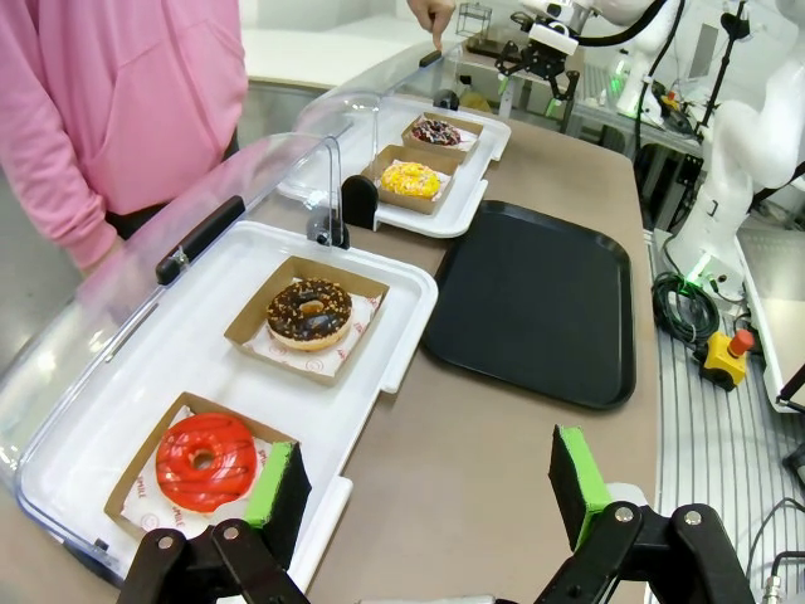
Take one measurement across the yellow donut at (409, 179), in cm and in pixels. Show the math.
Real size ~ 8.8 cm
Edge pixels: (383, 175), (439, 183)
Size in the image = sqrt((439 - 383)**2 + (183 - 175)**2) = 57 px
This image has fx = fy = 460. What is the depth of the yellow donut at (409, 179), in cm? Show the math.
Depth = focal length * real size / size in the image = 460 * 8.8 / 57 = 71.0 cm
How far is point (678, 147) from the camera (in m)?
1.59
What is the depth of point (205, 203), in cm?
34.1
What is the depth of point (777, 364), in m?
0.64
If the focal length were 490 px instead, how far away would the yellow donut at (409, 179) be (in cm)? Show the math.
Depth = focal length * real size / size in the image = 490 * 8.8 / 57 = 75.6 cm
